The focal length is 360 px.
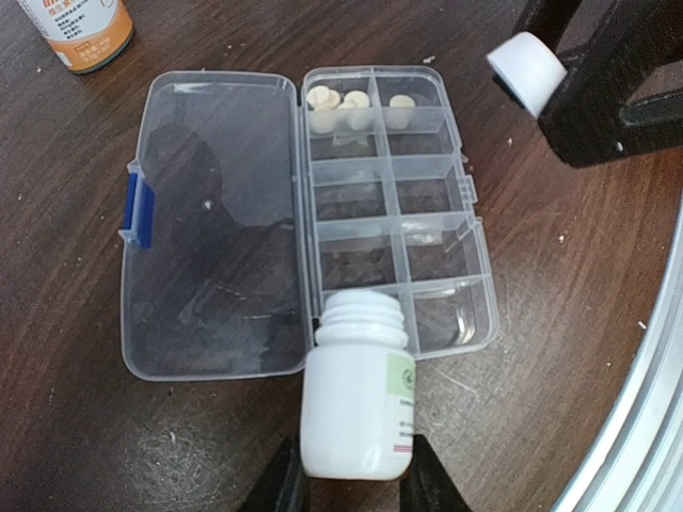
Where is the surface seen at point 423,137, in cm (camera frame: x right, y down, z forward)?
(3.4, -6.1, 15.8)

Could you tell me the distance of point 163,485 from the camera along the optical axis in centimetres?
11.8

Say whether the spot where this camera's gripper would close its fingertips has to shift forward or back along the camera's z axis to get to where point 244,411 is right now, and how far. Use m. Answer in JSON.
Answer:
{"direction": "forward", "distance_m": 0.035}

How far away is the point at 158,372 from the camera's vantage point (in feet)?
0.42

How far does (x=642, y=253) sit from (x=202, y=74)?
0.856 ft

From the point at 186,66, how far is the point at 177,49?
0.02 meters

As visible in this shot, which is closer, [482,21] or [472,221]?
[472,221]

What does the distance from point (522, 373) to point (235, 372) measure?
118mm

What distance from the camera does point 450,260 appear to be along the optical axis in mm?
146

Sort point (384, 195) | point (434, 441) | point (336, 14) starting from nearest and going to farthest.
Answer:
point (434, 441)
point (384, 195)
point (336, 14)

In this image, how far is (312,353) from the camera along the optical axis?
8.6 centimetres

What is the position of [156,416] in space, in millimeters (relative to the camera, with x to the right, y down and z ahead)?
(-80, 61, 125)

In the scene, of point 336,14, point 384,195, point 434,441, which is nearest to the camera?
point 434,441

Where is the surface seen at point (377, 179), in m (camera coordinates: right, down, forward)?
(0.011, -0.038, 0.151)

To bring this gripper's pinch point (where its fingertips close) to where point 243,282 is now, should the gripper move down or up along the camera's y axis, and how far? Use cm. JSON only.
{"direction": "up", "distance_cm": 4.7}

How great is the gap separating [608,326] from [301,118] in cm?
17.9

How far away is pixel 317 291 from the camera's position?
0.14 m

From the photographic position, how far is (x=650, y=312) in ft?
0.48

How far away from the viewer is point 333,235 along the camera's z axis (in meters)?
0.14

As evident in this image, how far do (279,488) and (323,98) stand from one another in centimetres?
15.1

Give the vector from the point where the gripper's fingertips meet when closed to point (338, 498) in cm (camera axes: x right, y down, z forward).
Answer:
(-0.6, 3.8, 2.8)

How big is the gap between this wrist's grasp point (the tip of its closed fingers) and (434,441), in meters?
0.05

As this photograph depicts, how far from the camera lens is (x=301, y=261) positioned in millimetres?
143

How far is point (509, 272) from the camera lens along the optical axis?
0.15 m

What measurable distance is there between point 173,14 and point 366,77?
150mm

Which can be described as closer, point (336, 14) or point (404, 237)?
point (404, 237)

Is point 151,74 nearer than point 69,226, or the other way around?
point 69,226
